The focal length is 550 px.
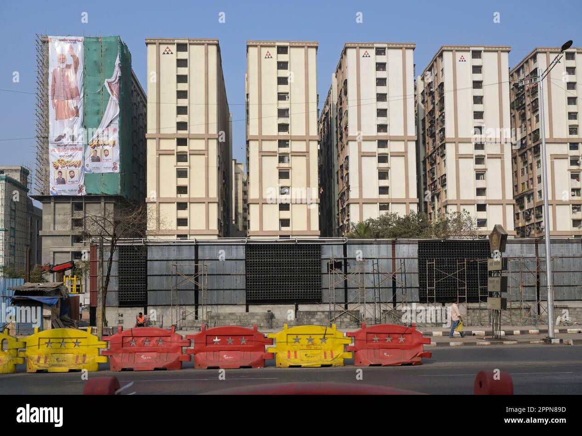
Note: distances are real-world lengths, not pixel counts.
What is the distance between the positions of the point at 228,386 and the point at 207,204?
184 feet

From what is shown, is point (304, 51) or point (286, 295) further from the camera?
point (304, 51)

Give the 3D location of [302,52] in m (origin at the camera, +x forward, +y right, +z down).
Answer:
(67.87, 1.41, -20.35)

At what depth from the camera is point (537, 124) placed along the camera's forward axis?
72049mm

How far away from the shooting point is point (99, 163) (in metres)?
71.1

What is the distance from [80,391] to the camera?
35.2 ft

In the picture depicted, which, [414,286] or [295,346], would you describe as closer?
[295,346]

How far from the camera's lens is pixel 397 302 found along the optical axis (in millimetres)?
31700

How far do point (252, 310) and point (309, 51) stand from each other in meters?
44.5

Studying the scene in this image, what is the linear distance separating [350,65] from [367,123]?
7.77m

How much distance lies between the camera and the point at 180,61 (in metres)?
67.3

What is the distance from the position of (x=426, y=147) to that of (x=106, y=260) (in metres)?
58.0

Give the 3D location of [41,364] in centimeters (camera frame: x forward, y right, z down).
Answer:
(1462, -660, 387)

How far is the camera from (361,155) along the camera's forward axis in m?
69.1

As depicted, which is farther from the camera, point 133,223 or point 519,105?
point 519,105

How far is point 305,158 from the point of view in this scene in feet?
222

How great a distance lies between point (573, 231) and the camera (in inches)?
2723

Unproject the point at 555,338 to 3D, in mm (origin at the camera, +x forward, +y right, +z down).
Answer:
(20839, 9978, 4557)

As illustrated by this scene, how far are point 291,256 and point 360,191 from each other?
124ft

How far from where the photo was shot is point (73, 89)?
70137 millimetres

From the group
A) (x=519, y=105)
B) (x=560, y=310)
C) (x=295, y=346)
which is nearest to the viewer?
(x=295, y=346)

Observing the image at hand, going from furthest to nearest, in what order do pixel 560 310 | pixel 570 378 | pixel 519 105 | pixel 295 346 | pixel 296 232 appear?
pixel 519 105
pixel 296 232
pixel 560 310
pixel 295 346
pixel 570 378

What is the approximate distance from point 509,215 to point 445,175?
9.19 m
